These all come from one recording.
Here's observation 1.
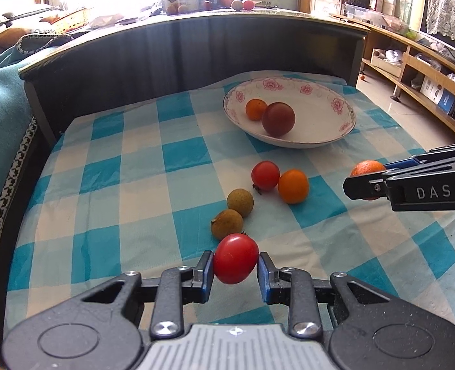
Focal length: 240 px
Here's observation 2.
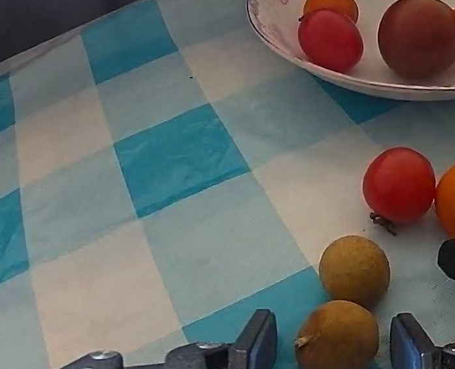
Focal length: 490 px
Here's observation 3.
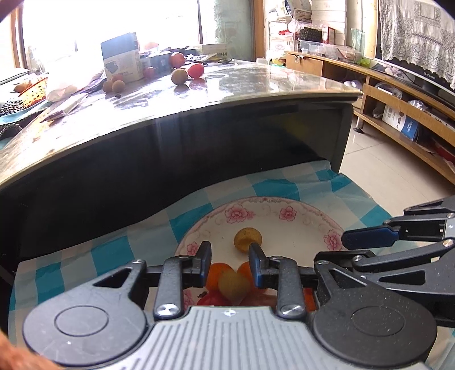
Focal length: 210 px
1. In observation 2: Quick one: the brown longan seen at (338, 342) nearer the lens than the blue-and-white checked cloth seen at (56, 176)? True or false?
True.
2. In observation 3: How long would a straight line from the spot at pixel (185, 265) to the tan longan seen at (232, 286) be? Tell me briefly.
It's about 7.0 cm.
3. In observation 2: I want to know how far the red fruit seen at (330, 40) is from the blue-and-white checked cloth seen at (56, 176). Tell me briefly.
Roughly 15.5 cm in a straight line.
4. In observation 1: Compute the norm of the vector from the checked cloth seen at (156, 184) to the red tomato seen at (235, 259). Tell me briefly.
It comes to 15.4 cm.
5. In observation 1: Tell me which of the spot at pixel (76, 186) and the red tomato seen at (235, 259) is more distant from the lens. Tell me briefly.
The spot at pixel (76, 186) is further.
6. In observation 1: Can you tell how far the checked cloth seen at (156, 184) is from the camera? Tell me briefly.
It's 25.8 cm away.
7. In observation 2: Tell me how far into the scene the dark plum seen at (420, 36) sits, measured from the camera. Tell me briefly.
Maybe 20.8 cm.
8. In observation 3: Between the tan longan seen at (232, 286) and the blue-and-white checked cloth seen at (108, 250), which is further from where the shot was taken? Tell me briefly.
The blue-and-white checked cloth is more distant.
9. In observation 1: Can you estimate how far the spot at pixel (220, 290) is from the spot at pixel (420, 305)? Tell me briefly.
Looks like 18.5 cm.
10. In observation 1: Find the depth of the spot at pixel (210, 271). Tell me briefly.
It's roughly 12.0 cm from the lens.
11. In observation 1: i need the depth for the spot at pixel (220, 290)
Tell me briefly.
Its depth is about 17.6 cm.
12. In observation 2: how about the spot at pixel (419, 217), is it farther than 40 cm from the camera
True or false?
False.
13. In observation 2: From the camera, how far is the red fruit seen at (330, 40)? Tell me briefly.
Its depth is about 22.7 cm.
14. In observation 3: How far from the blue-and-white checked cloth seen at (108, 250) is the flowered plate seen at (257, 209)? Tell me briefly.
It's about 19.0 cm.
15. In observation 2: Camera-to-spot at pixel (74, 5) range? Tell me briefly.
Roughly 31.6 cm.
